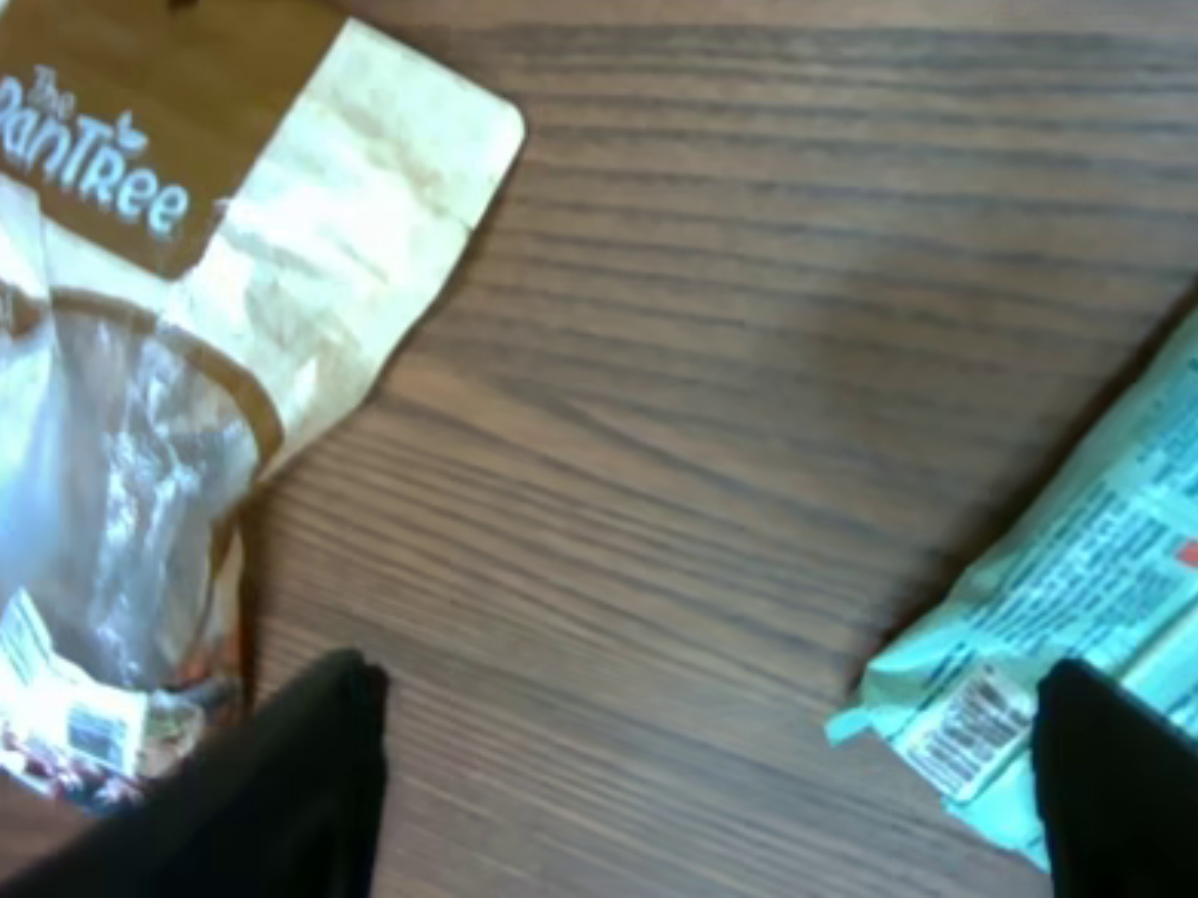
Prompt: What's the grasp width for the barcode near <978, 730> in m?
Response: Somewhere near 0.015 meters.

